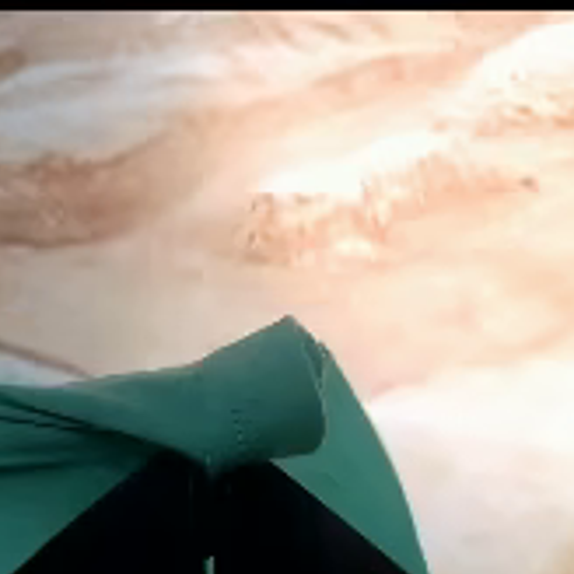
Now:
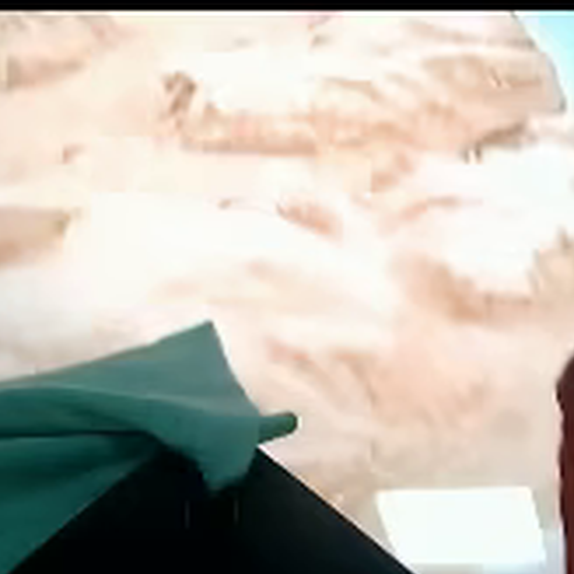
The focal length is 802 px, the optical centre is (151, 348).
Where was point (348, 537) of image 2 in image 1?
on the gripper
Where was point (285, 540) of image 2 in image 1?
on the gripper
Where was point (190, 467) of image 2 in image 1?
on the gripper
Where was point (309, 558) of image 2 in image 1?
on the gripper
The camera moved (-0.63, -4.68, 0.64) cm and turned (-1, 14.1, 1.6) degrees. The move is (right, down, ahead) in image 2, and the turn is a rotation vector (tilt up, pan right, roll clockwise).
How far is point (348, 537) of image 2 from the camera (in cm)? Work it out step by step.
Match in image 1: it moves with the camera, so can't triangulate
Estimated depth ≈ 11.4 cm
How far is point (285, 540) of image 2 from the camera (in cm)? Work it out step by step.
Match in image 1: it moves with the camera, so can't triangulate
Estimated depth ≈ 11.3 cm
